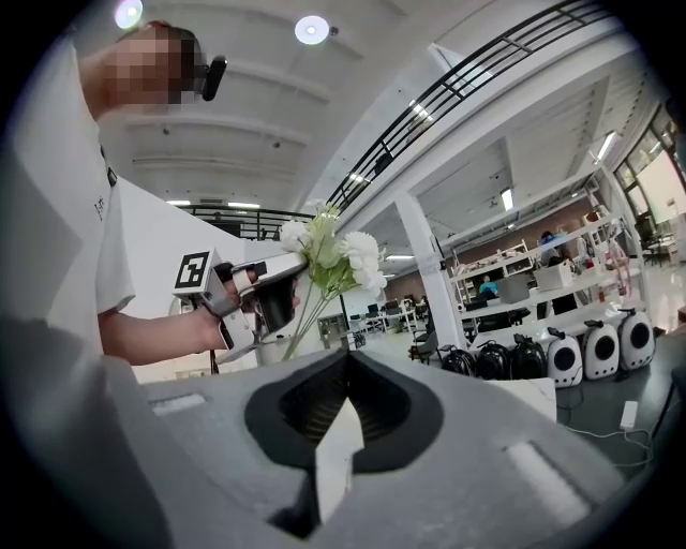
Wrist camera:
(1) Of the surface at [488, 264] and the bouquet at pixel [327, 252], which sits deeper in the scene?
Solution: surface at [488, 264]
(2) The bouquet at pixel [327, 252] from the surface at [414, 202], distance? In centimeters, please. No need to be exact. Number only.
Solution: 213
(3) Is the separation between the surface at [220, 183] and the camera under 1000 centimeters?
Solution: yes
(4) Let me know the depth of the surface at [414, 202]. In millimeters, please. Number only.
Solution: 1934
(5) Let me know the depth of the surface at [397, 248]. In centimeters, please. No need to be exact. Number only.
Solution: 475
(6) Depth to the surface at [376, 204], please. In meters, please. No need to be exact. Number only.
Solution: 2.36
